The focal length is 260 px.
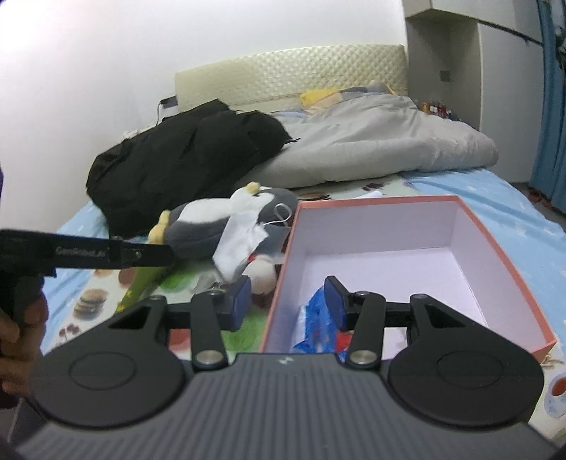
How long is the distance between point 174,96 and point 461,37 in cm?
233.7

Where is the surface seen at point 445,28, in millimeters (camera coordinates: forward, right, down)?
(1356, 1233, -1499)

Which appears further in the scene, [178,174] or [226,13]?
[226,13]

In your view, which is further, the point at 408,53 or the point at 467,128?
the point at 408,53

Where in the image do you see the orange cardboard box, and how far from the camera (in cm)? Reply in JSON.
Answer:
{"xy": [495, 243], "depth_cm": 28.3}

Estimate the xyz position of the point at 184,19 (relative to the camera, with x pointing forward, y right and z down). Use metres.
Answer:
(1.567, -0.846, -1.643)

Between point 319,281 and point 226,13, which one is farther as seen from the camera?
point 226,13

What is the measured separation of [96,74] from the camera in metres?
1.346

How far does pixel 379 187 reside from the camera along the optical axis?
2.399 ft

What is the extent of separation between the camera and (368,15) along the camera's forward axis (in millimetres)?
1485

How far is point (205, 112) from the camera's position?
0.838 metres

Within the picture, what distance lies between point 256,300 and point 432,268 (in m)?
0.325

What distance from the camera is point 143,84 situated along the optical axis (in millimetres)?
1844

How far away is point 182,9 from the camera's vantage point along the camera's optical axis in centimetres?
151.3

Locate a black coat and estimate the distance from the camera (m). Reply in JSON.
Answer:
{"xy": [184, 166], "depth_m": 0.674}

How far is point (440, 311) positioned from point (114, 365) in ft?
0.321

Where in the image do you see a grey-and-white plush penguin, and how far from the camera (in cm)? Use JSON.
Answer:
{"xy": [222, 222], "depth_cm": 51.5}

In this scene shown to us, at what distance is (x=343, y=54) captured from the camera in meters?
1.609

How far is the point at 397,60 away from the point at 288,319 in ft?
6.538

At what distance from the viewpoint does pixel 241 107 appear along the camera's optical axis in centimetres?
186.8
